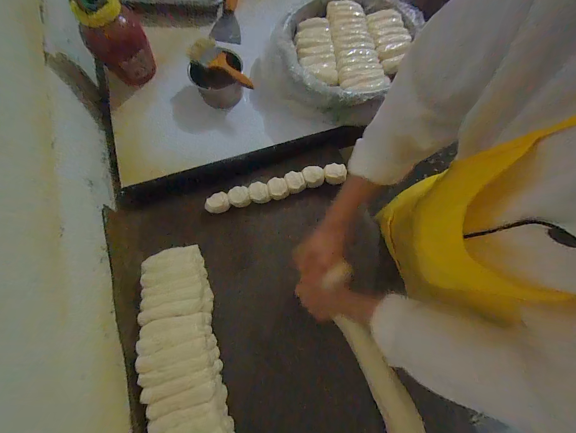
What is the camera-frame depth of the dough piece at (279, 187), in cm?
63.6
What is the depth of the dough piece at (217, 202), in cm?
64.0
